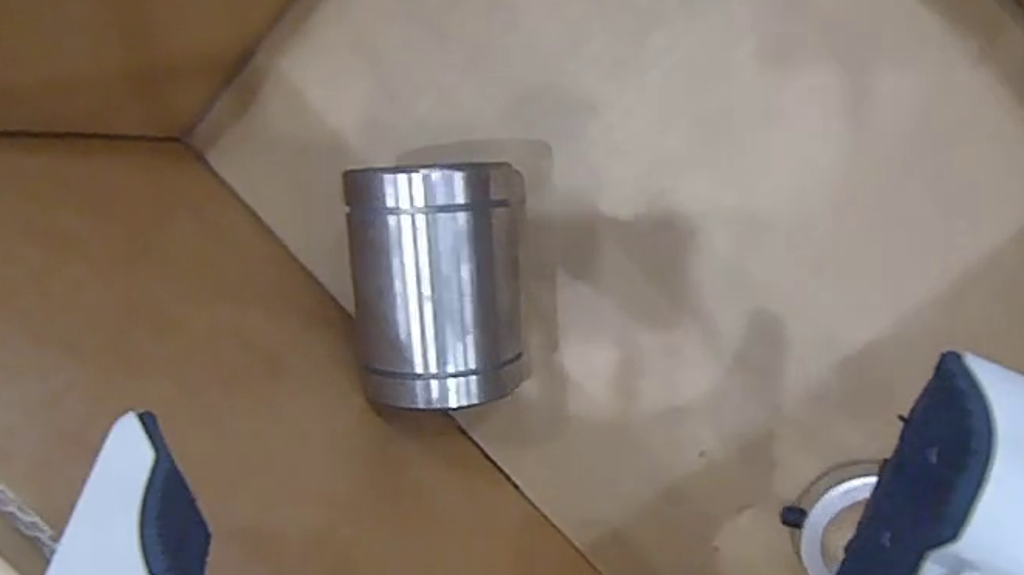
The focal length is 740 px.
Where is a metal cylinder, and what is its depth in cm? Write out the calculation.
Pixel: (444, 285)
Edges: (432, 159), (451, 414)
Span in the image = sqrt((451 - 432)^2 + (414 - 159)^2) = 256 px
Real span ≈ 7.3 cm
Depth = focal length * real span / span in the image = 740 * 7.3 / 256 = 21.1 cm
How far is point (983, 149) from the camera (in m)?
0.220
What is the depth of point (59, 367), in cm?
15.1
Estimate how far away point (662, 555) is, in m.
0.277
